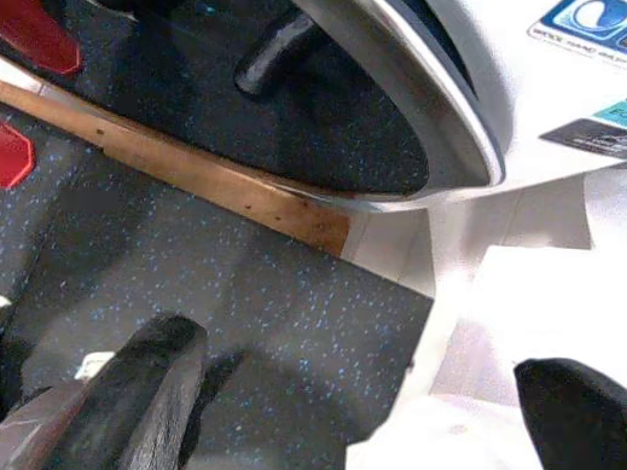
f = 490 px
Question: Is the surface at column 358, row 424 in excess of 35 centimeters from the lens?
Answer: yes

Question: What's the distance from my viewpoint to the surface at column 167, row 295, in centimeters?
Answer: 59.2 centimeters

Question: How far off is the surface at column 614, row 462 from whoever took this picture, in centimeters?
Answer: 7.4 centimeters

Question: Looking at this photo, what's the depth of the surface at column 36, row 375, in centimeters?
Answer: 56.0 centimeters

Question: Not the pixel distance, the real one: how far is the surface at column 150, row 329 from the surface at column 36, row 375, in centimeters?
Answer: 58.4 centimeters

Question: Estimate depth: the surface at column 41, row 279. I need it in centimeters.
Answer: 57.0 centimeters

